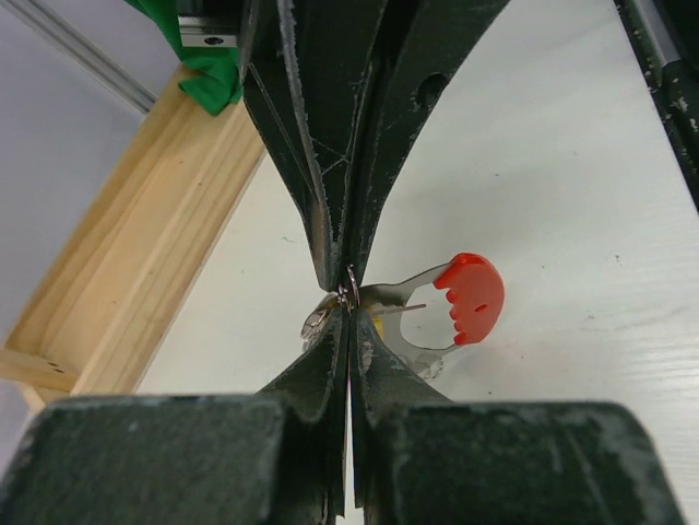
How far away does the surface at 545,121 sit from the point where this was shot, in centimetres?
approx. 31.8 centimetres
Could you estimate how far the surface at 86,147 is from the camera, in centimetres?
approx. 69.4 centimetres
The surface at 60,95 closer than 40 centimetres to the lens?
no
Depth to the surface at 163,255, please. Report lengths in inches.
approx. 16.8 inches
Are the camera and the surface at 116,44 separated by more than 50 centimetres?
yes
